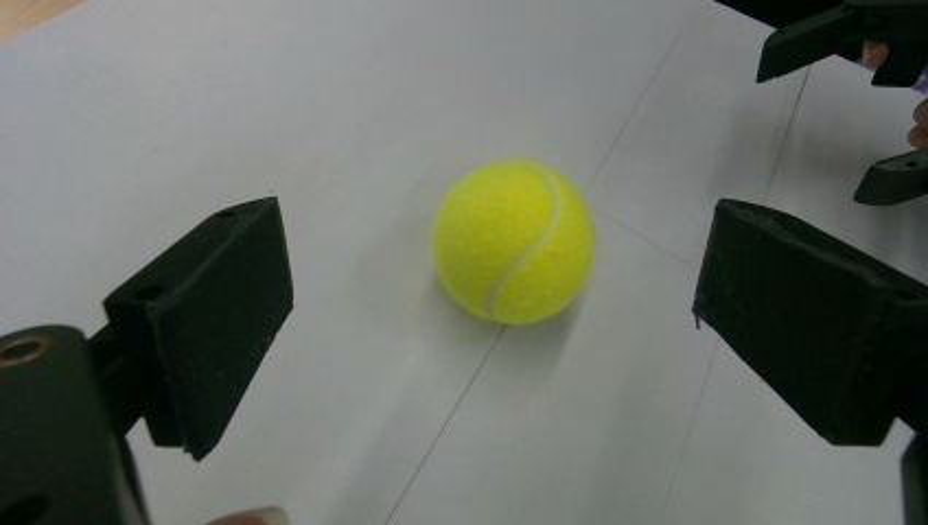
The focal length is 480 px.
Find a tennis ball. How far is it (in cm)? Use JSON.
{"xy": [513, 235], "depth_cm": 16.8}
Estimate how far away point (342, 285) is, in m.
0.215
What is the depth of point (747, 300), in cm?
8.3
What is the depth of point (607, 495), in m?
0.189
